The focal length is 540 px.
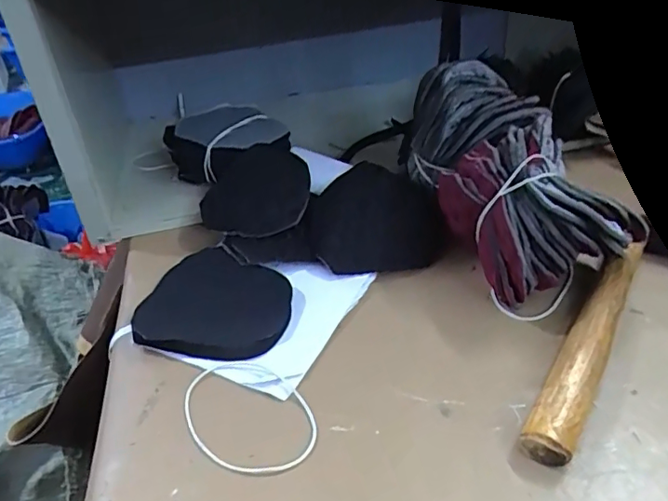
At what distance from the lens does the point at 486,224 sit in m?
0.359

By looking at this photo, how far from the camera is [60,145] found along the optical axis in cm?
43.0

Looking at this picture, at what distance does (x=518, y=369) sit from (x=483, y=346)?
27 mm

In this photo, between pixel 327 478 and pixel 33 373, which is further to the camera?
pixel 33 373

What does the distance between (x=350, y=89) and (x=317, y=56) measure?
6.3cm

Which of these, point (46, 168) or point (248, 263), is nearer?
point (248, 263)

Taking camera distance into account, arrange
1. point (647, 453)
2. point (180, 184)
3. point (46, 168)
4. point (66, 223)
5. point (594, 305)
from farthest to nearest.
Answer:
point (46, 168), point (66, 223), point (180, 184), point (594, 305), point (647, 453)

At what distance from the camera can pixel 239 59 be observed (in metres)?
0.603

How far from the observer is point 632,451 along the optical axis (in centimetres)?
28.3

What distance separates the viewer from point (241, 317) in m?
0.374

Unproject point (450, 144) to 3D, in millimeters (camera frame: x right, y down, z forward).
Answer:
(86, -78, 403)

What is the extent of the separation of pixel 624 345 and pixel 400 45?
45.3 cm

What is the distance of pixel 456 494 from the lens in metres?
0.275

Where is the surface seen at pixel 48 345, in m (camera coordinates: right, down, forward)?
(-0.392, 0.131, 0.748)

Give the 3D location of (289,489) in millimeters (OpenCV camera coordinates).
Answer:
(-23, 125, 285)

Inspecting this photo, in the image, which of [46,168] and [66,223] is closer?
[66,223]

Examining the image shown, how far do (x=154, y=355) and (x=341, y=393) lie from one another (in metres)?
0.132

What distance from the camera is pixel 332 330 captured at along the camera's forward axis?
0.374 meters

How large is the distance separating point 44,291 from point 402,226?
2.126 ft

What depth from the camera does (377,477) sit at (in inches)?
11.20

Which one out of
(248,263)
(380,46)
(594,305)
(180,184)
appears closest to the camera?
(594,305)

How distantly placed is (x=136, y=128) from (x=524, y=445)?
0.620m

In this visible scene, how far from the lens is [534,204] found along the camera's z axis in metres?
0.344
